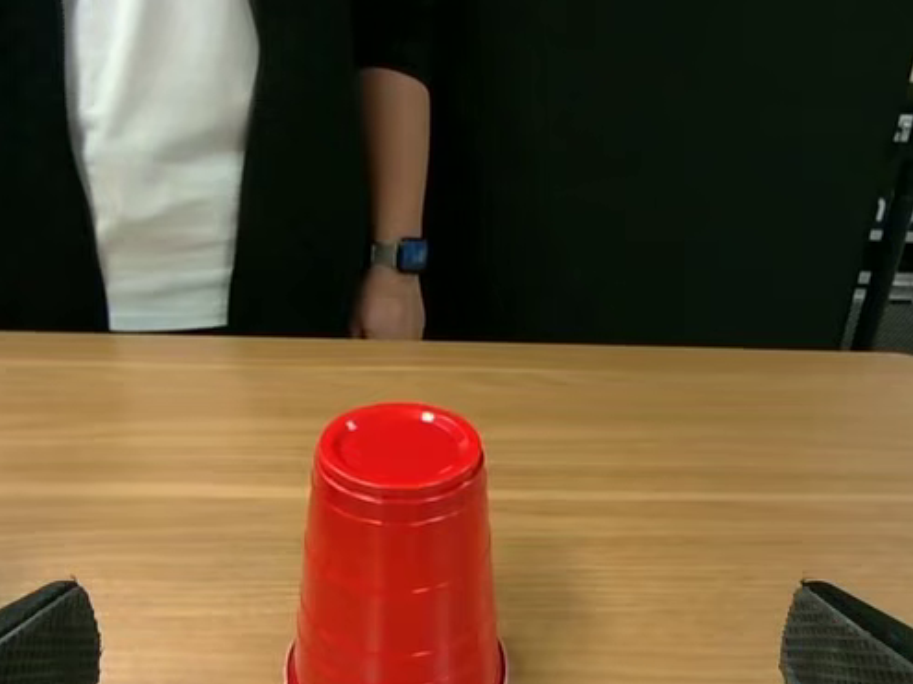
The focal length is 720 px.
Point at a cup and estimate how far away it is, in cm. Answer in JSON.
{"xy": [397, 657], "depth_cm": 25.8}
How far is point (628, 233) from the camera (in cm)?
86.4
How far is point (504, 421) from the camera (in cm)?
51.1
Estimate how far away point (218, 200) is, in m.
0.650
